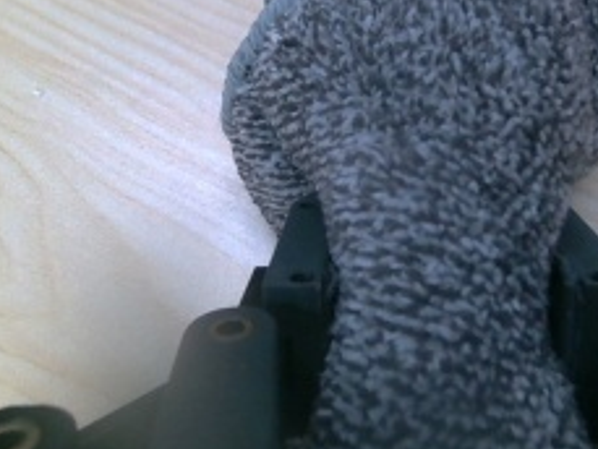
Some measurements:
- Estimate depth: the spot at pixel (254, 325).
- Estimated at 73 mm.
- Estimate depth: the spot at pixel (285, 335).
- Estimated at 75 mm.
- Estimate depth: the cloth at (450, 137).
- Estimated at 75 mm.
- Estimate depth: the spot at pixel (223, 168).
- Estimated at 149 mm.
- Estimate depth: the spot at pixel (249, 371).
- Estimated at 65 mm.
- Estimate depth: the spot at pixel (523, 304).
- Estimated at 69 mm.
